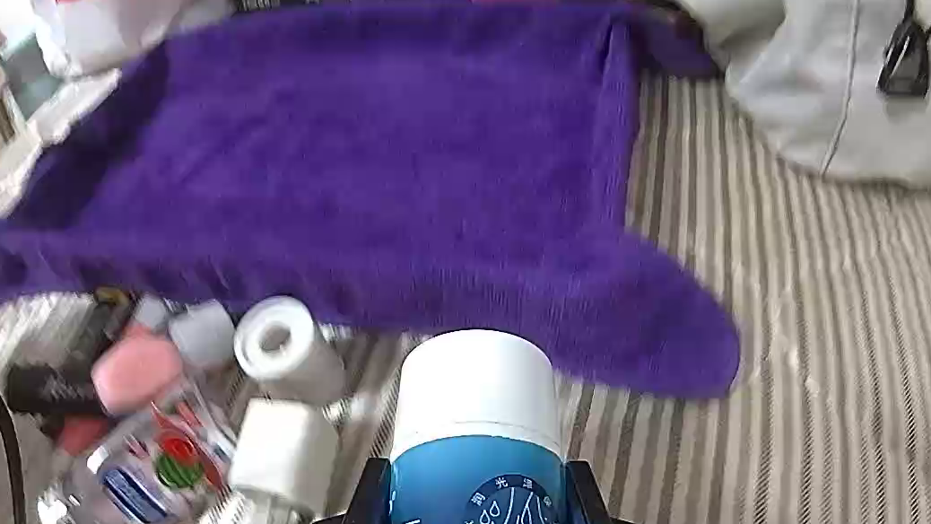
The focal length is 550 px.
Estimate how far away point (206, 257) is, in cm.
18.6
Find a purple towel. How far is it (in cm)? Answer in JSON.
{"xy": [423, 162], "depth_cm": 24.7}
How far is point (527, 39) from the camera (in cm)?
27.9
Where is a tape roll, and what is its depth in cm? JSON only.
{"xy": [284, 353], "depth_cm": 16.8}
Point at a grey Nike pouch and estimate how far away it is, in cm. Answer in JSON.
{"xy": [897, 21], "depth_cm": 14.8}
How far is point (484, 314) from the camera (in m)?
0.174
